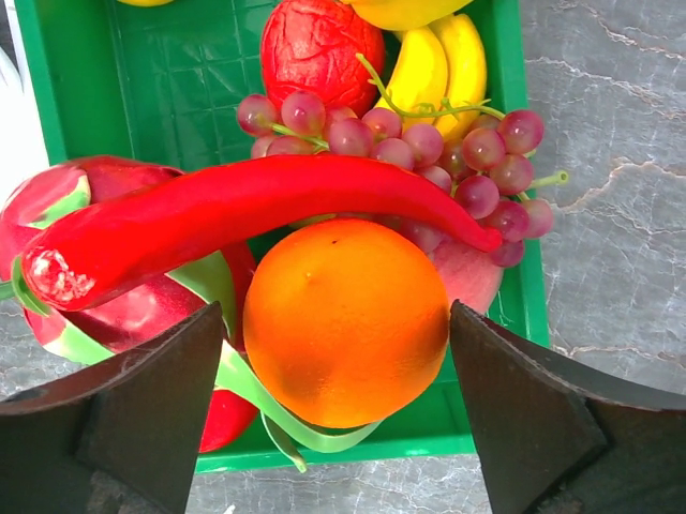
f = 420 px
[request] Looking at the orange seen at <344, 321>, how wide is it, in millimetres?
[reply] Around 70 millimetres, I'd say.
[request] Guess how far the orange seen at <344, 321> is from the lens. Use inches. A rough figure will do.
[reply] The camera is 5 inches from the orange seen at <344, 321>.
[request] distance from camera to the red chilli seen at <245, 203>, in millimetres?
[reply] Close to 131 millimetres.
